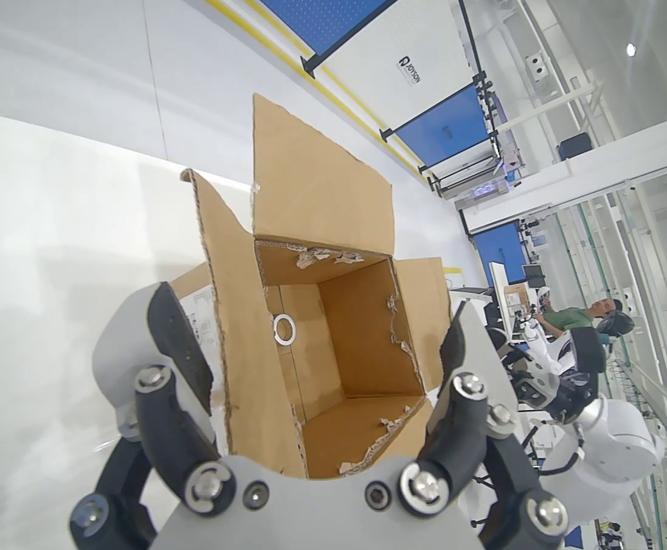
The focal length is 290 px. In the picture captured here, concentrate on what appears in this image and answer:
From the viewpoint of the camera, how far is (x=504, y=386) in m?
0.088

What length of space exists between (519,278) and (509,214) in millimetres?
1113

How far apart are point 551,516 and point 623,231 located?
6956mm

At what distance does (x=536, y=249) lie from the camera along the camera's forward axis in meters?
5.273

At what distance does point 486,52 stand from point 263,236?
6462 mm

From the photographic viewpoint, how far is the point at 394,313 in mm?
476

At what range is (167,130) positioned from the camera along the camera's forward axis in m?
1.094

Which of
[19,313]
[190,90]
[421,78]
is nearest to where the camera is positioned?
[19,313]

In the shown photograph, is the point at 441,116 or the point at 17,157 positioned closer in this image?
the point at 17,157

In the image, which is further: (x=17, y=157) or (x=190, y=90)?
(x=190, y=90)

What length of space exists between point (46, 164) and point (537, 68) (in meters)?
6.588

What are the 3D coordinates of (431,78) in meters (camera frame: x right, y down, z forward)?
(0.850, -1.720, 2.608)

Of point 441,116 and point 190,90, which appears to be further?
point 441,116

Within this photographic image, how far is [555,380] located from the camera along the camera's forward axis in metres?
0.420

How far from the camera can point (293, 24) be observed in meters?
1.876

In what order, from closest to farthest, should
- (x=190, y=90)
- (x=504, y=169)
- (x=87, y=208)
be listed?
(x=87, y=208) → (x=190, y=90) → (x=504, y=169)

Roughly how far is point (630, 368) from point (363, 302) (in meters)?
6.451

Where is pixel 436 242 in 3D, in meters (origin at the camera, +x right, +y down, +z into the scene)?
(1.364, -0.431, 3.952)

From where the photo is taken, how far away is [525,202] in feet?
16.575

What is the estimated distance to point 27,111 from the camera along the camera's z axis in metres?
0.723

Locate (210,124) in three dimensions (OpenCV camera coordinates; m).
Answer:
(-0.551, -0.676, 1.288)

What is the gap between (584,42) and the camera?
178.83 inches

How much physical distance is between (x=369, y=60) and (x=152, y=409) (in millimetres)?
2864
